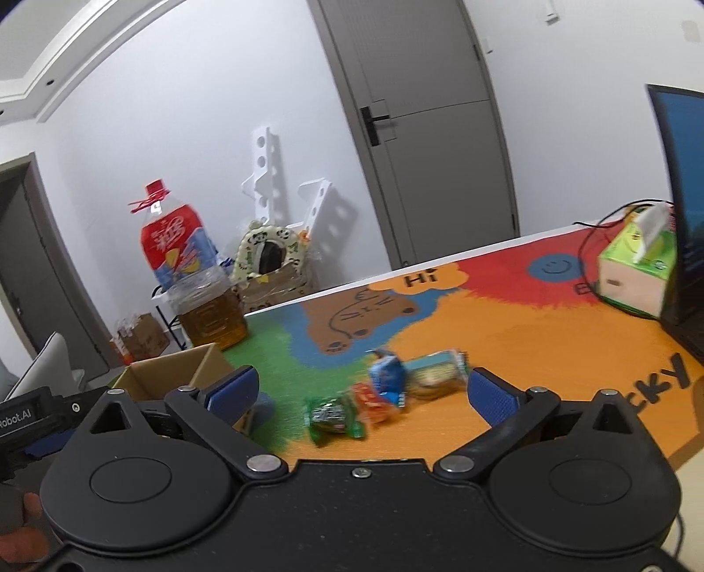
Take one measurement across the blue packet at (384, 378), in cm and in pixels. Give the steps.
Actual size ≈ 3.7 cm
Edge pixels: (368, 376), (406, 381)
Size in the image = √((406 - 368)² + (381 - 376)²) = 38 px
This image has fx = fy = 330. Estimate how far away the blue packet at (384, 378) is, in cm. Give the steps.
Depth = focal length × actual size / size in the image = 330 × 3.7 / 38 = 32.1 cm
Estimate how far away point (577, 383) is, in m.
0.25
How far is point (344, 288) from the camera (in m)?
0.58
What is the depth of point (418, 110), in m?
1.62
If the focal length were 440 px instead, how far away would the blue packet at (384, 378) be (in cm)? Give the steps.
Depth = focal length × actual size / size in the image = 440 × 3.7 / 38 = 42.8 cm
